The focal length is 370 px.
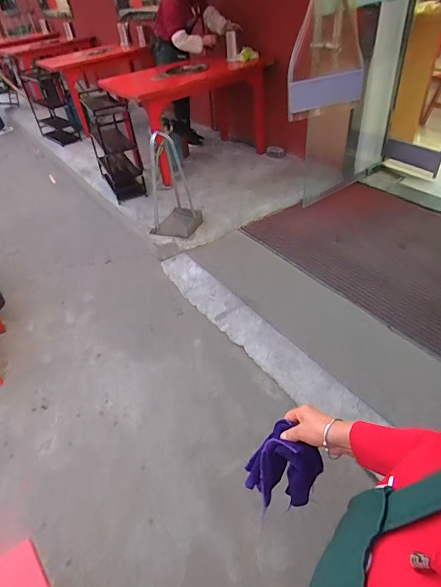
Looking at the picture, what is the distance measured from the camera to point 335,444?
1.828 feet

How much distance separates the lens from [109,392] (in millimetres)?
1651

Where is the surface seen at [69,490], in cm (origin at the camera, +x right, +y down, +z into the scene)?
(-56.4, 73.5, 137.0)

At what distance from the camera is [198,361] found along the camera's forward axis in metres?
1.762

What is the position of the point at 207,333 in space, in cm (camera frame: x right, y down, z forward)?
(-6.8, 20.2, 187.2)

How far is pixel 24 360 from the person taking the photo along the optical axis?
180.4 cm

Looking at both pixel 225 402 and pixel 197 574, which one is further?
pixel 225 402

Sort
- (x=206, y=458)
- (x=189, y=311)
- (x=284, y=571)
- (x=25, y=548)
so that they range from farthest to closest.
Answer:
(x=189, y=311), (x=206, y=458), (x=284, y=571), (x=25, y=548)

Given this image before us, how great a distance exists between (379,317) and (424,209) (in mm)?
967

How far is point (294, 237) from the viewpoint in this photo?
7.139ft

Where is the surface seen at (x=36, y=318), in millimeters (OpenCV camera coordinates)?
(-1009, 137, 2010)

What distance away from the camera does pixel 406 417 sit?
1378mm

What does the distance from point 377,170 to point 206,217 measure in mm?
1229

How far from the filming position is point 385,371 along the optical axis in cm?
151.2

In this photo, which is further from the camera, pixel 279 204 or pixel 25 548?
pixel 279 204

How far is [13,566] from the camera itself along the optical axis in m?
0.809

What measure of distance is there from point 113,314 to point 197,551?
1.254 meters

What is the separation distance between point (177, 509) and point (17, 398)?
89.8 centimetres

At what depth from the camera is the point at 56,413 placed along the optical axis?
1.592 metres

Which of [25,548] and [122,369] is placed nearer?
[25,548]

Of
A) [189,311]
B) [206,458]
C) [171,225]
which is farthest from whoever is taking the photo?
[171,225]

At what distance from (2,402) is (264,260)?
1.478m

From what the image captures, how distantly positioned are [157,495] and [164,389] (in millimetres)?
446
